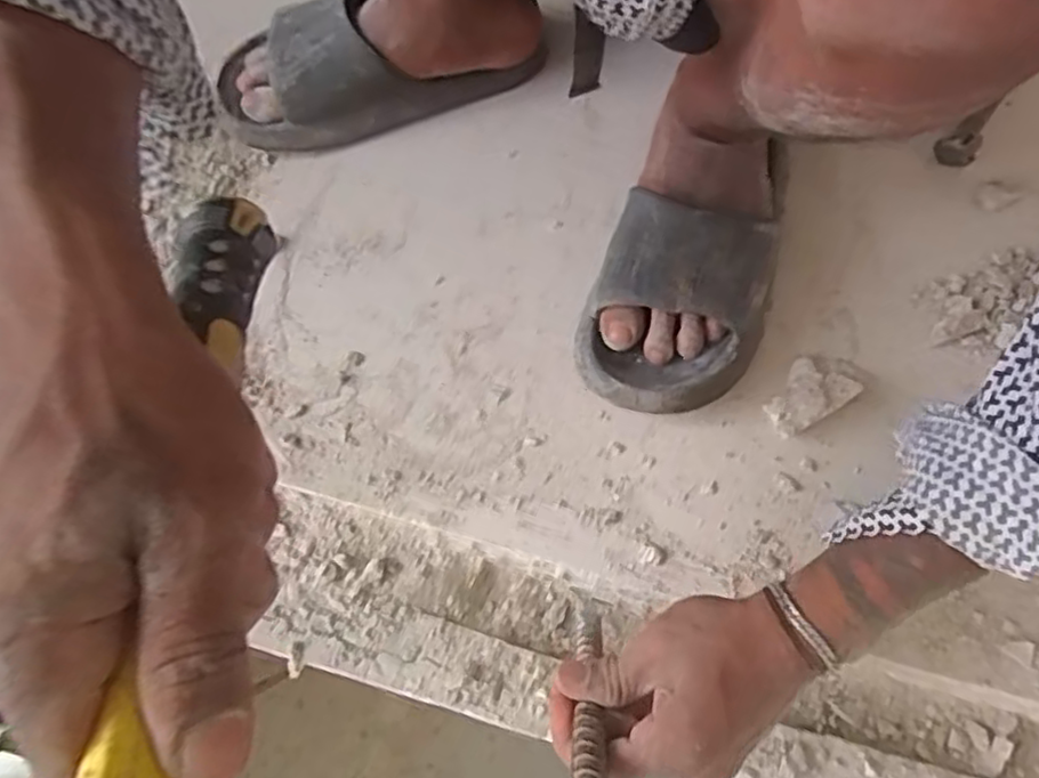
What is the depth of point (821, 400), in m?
0.491
